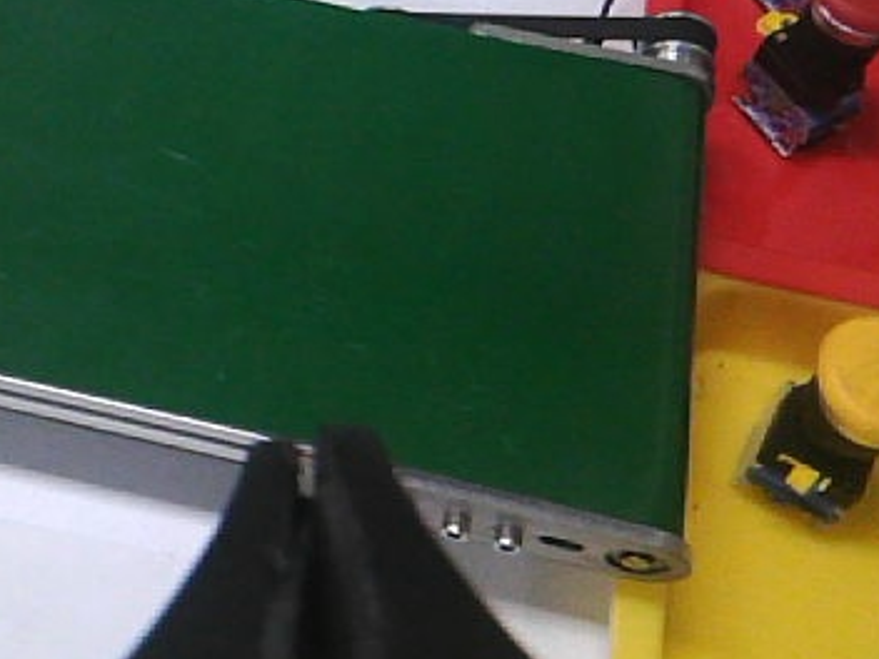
What forward advance puts the fingertips level with the red tray @ (830, 223)? [mm]
about 316 millimeters

What's the sideways correction so the jaws line up with the red tray @ (830, 223)? [mm]
right: 184 millimeters

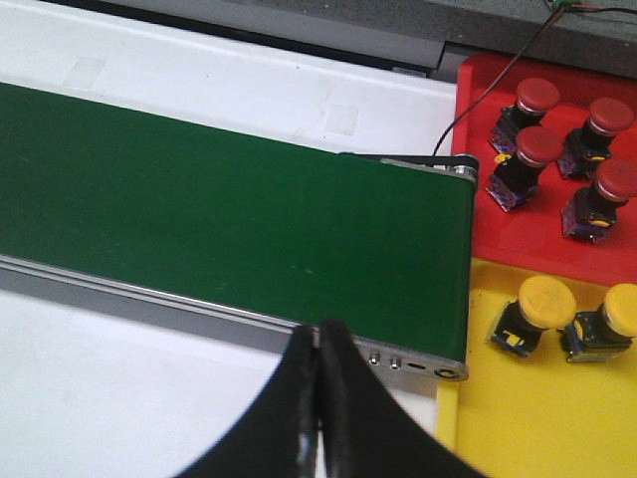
What forward advance puts the fingertips level with the red tray @ (523, 238)? [mm]
about 315 millimeters

What's the sideways correction so the jaws line up with the yellow tray @ (540, 415)? [mm]
right: 161 millimeters

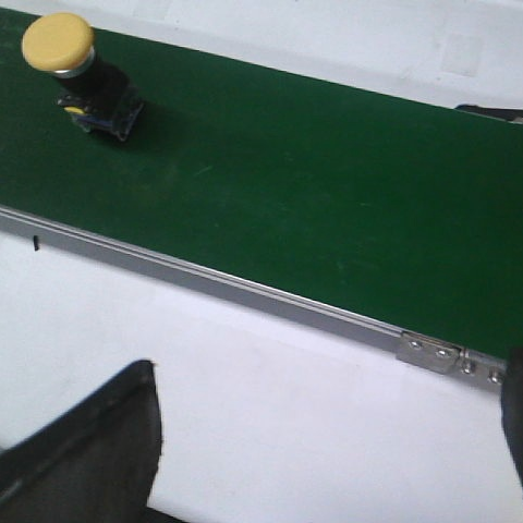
What forward advance puts the fingertips level with the yellow button @ (58, 40)? [mm]
about 212 millimeters

What's the sideways correction so the jaws line up with the yellow button @ (58, 40)? [mm]
left: 149 millimeters

